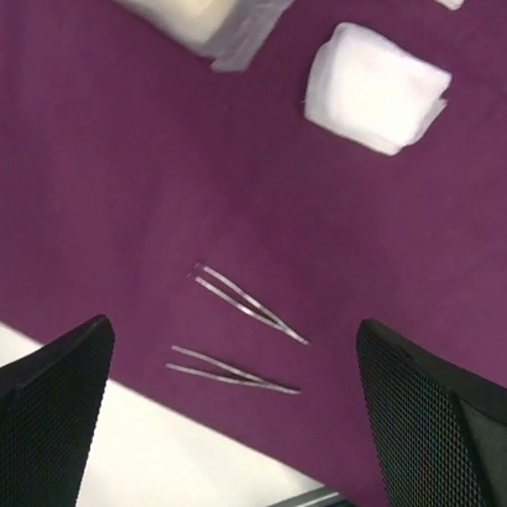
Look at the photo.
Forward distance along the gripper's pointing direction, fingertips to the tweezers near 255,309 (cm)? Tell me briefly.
11.4 centimeters ahead.
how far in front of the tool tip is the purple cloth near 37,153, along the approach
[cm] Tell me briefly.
Around 16.3 centimeters to go.
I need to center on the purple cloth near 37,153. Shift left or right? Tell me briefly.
Looks like left.
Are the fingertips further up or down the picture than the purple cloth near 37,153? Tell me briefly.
The fingertips are further down in the picture.
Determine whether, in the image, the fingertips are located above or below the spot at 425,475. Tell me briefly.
The fingertips appear above the spot at 425,475 in the image.
